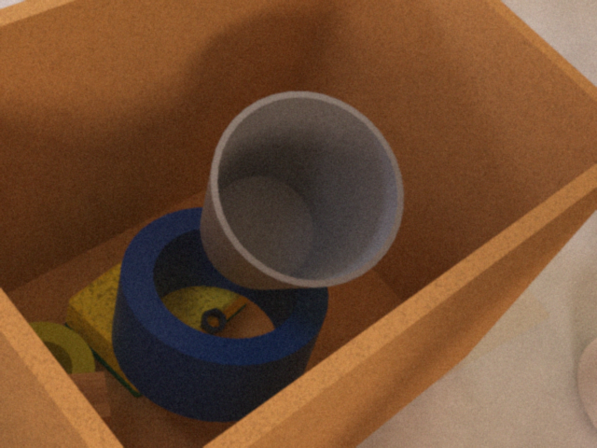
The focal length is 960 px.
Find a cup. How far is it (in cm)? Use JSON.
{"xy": [300, 194], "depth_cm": 51.4}
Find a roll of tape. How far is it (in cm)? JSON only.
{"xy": [191, 356], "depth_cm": 45.6}
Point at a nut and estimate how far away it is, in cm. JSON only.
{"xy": [215, 315], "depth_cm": 54.4}
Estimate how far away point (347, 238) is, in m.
0.47
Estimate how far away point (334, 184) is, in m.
0.49
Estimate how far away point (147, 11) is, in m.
0.44
